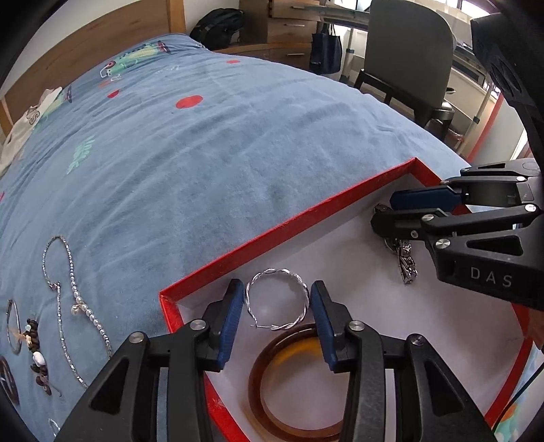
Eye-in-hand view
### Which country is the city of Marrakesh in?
Marrakesh is in Morocco.

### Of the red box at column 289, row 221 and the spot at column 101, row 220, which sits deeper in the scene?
the spot at column 101, row 220

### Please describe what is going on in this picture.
Black robot grippers are handling jewelry over a red-edged box with a white inside, on a bed with a blue cover, with other jewelry lying on the bed.

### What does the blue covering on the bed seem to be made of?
It seems to be made of fabric.

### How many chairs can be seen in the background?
There is one chair.

